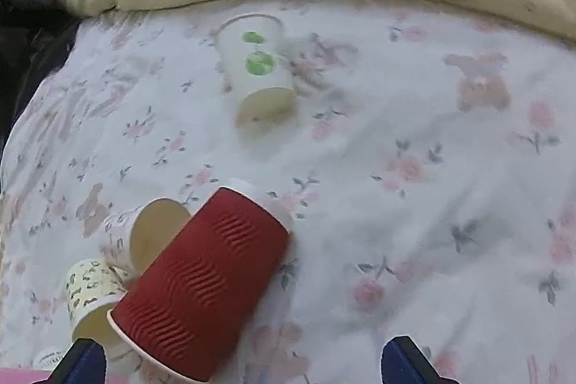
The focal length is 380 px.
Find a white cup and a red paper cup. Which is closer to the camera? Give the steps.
White cup: pixel (250, 40), depth ≈ 30.8 cm
Red paper cup: pixel (194, 300), depth ≈ 23.1 cm
Comparison: 23.1 < 30.8
Closer to the camera: red paper cup
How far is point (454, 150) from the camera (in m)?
0.229
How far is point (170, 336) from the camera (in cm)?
22.5
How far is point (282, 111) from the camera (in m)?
0.345
